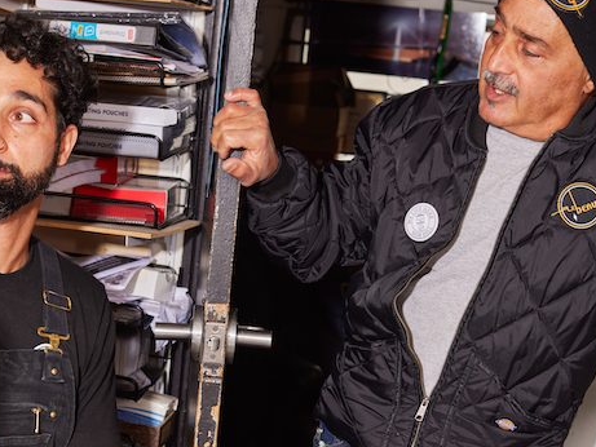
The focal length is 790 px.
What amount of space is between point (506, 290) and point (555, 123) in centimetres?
33

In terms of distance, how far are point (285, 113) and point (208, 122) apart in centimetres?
199

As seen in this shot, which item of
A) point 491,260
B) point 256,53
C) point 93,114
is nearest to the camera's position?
point 491,260

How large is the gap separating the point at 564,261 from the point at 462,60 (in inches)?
135

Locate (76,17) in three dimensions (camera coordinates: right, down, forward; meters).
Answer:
(-0.56, -0.52, 2.00)

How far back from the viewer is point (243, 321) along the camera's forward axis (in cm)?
300

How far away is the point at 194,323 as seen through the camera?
1.22 metres

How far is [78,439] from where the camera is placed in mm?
1586

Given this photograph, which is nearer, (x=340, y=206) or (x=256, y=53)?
(x=340, y=206)

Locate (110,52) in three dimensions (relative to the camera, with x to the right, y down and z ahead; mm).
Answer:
(-470, -429, 1974)

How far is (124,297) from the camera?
7.12 feet

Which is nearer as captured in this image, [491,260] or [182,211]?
[491,260]

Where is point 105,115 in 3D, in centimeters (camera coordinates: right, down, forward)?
(-49, -27, 200)

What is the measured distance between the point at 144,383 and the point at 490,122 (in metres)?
1.18

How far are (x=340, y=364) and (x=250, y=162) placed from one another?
1.66 ft

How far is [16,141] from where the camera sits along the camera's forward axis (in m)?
1.60

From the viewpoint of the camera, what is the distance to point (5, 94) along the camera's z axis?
5.34ft

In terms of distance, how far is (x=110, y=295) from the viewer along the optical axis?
7.12ft

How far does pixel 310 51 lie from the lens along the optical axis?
15.6 ft

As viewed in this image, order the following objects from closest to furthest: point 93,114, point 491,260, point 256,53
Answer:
point 491,260
point 93,114
point 256,53

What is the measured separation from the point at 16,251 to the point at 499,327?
0.96 metres

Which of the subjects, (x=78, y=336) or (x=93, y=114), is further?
(x=93, y=114)

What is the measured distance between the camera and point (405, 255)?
1.49 metres
